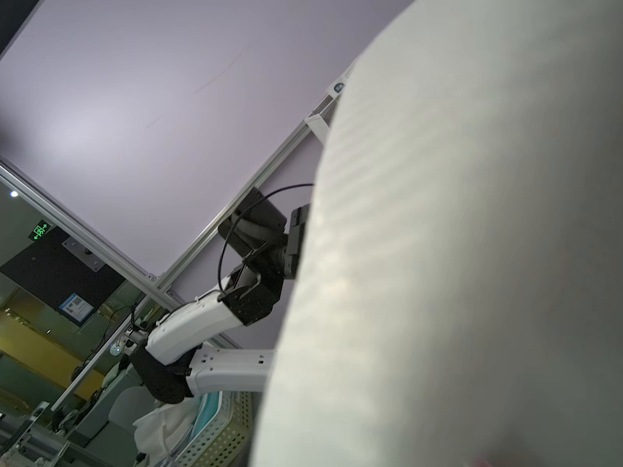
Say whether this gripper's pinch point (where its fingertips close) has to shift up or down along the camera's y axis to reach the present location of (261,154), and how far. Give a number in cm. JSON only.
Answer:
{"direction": "up", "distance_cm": 23.5}

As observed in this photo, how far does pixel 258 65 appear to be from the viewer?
0.595m

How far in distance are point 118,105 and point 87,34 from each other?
5.41 inches

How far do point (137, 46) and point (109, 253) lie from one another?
17.64 inches

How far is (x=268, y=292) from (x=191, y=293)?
1.567 ft

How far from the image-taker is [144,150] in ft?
1.917

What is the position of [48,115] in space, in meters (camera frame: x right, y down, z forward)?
(-0.583, -0.243, 0.524)

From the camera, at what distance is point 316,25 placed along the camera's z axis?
1.972 feet

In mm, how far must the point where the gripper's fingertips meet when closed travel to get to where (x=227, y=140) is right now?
618

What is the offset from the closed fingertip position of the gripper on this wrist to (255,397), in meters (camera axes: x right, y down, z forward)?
(-0.146, 0.366, 0.614)

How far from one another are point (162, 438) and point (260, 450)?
2.383ft

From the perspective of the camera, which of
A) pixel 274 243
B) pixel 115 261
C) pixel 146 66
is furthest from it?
pixel 115 261

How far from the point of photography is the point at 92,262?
695 millimetres

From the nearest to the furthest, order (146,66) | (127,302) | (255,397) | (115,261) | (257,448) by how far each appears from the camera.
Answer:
1. (257,448)
2. (146,66)
3. (115,261)
4. (255,397)
5. (127,302)

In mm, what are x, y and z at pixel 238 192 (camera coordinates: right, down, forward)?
(-187, -98, 649)

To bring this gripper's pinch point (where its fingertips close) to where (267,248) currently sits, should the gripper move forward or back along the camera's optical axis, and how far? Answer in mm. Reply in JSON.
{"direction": "forward", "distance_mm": 197}

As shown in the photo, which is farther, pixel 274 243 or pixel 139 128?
pixel 139 128

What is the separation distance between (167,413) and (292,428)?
2.439ft

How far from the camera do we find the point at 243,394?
2.236ft

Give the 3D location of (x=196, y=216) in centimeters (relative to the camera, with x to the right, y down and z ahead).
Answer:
(-29.7, -4.2, 64.7)

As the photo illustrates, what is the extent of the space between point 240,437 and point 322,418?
70.3cm

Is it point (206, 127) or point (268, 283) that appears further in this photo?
point (206, 127)

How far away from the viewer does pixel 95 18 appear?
50.4 cm

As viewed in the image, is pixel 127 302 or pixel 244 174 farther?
pixel 127 302

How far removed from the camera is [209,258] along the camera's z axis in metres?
0.678

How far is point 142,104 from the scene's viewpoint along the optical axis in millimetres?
561

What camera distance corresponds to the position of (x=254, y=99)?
61.1cm
